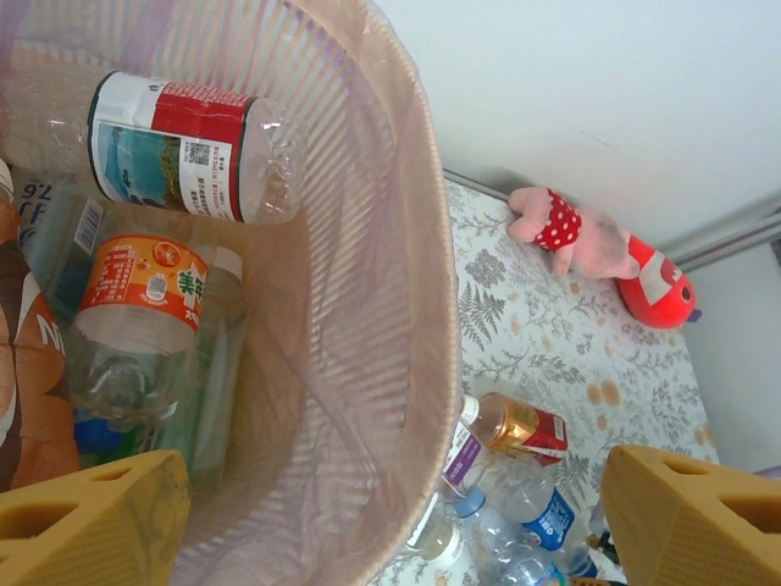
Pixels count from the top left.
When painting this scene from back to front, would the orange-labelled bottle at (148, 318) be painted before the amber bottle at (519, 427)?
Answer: No
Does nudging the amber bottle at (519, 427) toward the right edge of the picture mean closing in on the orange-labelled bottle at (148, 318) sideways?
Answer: No
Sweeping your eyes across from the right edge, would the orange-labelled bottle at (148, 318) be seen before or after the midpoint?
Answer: After
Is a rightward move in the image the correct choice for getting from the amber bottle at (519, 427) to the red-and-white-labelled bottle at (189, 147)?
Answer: No
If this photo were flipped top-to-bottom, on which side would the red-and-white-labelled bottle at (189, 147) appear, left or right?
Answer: Left
